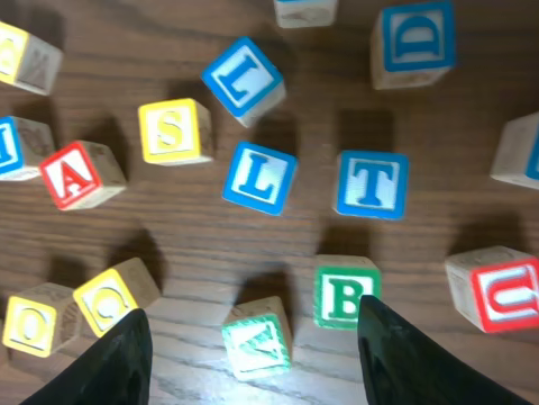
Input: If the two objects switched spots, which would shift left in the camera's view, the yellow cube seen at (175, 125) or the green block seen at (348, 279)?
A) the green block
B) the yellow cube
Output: A) the green block
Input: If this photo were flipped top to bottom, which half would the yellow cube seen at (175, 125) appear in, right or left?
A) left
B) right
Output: A) left
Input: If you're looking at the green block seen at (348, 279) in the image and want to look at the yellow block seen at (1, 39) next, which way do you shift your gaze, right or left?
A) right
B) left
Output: B) left
